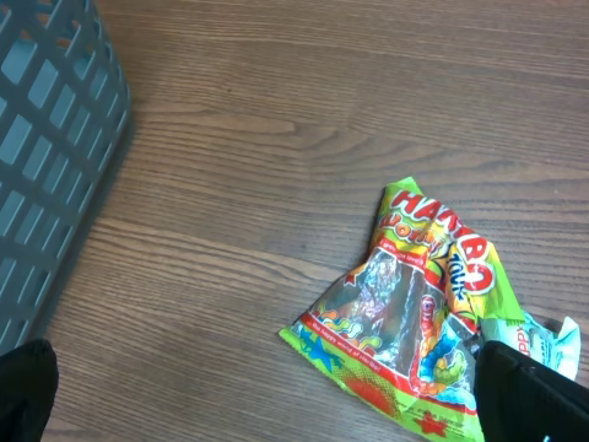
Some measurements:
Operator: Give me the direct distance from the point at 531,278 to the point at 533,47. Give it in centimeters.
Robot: ~21.8 centimeters
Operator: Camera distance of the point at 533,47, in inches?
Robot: ~15.1 inches
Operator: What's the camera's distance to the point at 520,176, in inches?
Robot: ~13.6 inches
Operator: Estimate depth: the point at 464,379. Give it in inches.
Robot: ~3.3 inches
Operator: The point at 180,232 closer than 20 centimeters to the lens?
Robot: no
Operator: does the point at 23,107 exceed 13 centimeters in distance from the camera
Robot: yes
